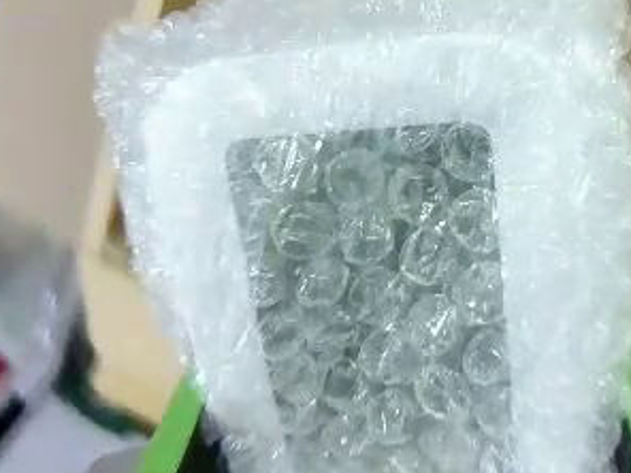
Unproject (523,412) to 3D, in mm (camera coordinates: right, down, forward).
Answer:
(31, 27, 112)

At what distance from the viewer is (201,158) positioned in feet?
0.359

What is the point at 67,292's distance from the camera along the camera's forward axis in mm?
1913

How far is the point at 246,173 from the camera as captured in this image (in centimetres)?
10.9

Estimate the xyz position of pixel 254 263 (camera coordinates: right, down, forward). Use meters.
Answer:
(-0.009, 0.004, 0.114)

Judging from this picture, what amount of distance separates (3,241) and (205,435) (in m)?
1.931

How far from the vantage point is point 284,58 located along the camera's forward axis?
0.330 feet

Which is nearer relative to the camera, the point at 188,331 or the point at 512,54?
the point at 512,54

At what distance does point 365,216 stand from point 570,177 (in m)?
0.028

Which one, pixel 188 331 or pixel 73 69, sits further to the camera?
pixel 73 69

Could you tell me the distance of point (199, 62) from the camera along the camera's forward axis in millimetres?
105

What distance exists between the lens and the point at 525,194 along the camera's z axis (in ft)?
0.326

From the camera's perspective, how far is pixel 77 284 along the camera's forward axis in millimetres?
1882

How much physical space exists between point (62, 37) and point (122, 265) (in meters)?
0.146

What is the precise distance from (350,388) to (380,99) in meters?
0.045

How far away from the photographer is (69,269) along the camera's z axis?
1.863m

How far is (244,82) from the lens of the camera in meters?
0.104

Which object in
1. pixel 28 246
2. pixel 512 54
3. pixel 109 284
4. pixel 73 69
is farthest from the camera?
pixel 28 246

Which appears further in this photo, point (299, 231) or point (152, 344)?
point (152, 344)

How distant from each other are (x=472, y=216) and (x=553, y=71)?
0.073 ft

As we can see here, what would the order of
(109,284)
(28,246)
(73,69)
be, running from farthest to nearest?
(28,246) > (73,69) > (109,284)

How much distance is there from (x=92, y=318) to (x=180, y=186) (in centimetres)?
37.6

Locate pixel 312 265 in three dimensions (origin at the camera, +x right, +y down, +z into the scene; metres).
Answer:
(-0.001, 0.004, 0.111)
